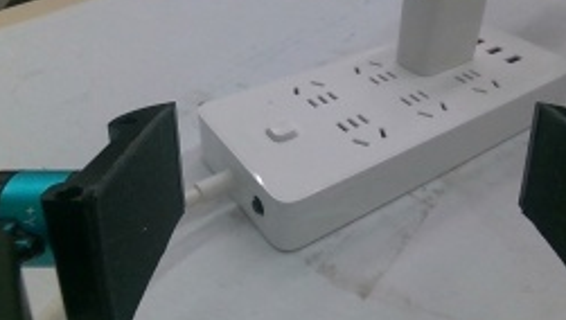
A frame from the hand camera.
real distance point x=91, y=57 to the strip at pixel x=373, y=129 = 228 millimetres
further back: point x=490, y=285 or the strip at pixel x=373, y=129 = the strip at pixel x=373, y=129
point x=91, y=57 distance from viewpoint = 357 millimetres
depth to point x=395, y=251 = 214 millimetres
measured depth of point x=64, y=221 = 72 millimetres
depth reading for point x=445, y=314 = 190 millimetres
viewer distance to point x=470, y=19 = 263 millimetres
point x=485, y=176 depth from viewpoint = 250 millimetres
